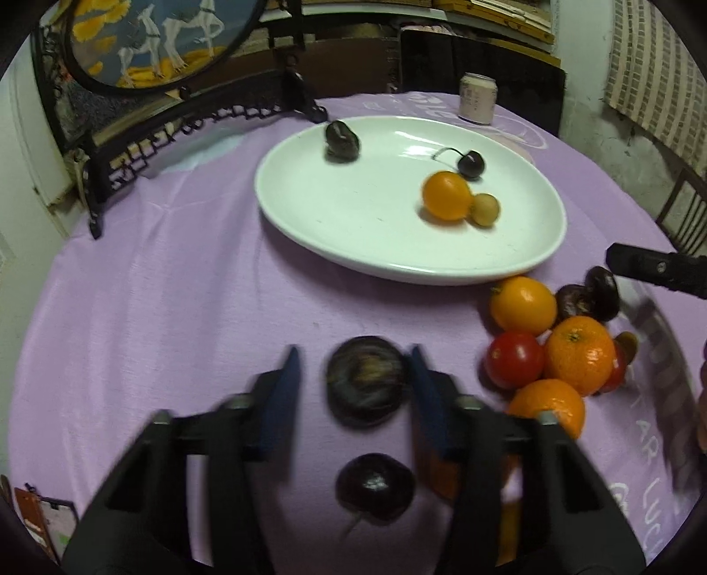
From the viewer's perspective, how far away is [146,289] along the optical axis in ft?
0.535

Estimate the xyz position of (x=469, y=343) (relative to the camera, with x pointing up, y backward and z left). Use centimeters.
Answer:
(-3.5, -13.8, -6.4)

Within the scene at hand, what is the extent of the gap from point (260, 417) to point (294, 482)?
0.052 m

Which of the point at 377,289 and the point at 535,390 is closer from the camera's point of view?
the point at 535,390

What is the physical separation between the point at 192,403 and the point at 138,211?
0.871 ft

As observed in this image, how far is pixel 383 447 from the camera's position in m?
0.106

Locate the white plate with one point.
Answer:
(354, 252)

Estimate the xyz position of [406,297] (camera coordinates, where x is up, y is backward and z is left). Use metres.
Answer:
(-0.010, -0.159, -0.031)

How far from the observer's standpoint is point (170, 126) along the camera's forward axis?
0.285 m

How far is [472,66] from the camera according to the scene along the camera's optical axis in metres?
1.491

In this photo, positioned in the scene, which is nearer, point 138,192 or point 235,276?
point 235,276

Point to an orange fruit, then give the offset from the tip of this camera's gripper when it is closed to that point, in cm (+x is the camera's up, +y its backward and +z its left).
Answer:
[446, 196], offset (9.2, -4.1, -6.4)

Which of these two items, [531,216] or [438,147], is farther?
[438,147]

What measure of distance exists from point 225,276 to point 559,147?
0.525 m

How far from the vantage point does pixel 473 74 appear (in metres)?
0.336

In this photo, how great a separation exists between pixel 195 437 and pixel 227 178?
283 mm

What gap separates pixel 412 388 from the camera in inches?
4.50

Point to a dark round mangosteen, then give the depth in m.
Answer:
[367, 383], 0.103 m

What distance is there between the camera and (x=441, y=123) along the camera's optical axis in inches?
10.85

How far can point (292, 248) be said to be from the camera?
185 millimetres
